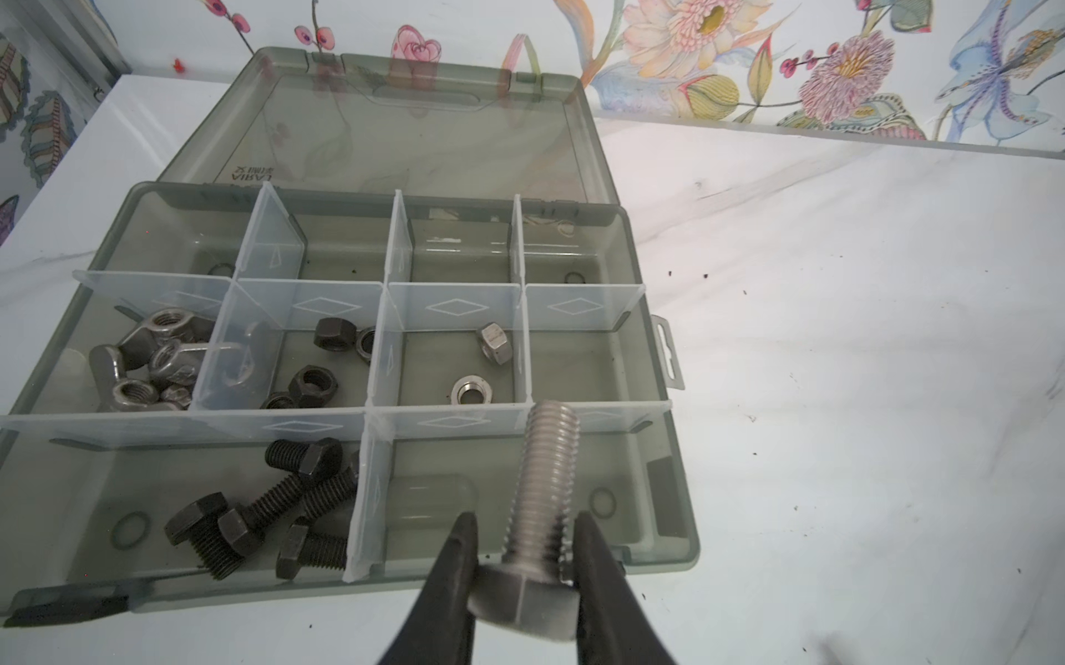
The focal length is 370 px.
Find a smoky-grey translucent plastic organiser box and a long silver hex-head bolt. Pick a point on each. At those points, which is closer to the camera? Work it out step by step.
Smoky-grey translucent plastic organiser box: pixel (419, 266), depth: about 26.8 cm
Long silver hex-head bolt: pixel (523, 599), depth: about 6.7 cm
Comparison: 6.7 < 26.8
Closer: long silver hex-head bolt
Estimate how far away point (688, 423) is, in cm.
24.4
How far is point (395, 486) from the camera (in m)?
0.205
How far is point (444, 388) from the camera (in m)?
0.232
